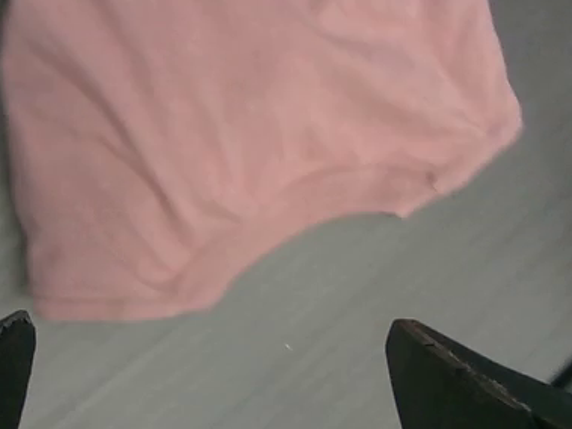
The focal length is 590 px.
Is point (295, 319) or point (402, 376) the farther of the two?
point (295, 319)

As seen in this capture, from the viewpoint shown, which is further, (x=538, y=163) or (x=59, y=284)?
(x=538, y=163)

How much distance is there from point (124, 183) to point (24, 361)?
13.1 cm

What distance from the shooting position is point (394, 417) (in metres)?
0.39

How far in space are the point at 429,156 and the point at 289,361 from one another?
0.15 m

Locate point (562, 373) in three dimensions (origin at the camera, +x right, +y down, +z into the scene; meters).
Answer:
(0.214, 0.124, 0.474)

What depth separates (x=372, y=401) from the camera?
0.38 metres

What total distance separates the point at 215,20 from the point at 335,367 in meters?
0.21

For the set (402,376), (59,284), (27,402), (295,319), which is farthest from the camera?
(295,319)

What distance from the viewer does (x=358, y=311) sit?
362 mm

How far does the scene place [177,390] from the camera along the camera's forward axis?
0.31 m

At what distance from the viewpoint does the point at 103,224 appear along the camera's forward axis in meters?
0.26

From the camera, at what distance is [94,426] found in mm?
284

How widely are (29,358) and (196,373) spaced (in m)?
0.18

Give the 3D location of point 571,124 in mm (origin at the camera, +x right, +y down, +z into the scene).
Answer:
(200, -62, 441)

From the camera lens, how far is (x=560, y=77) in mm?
429

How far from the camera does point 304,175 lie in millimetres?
319

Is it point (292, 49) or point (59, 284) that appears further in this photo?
point (292, 49)

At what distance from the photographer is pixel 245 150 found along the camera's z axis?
28.2cm

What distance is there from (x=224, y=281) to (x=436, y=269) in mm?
155

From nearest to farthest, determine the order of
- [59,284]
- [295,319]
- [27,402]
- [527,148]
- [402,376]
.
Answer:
[402,376] → [59,284] → [27,402] → [295,319] → [527,148]

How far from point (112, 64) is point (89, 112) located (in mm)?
22

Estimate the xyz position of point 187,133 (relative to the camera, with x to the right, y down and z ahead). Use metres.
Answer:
(-0.044, -0.036, 0.263)
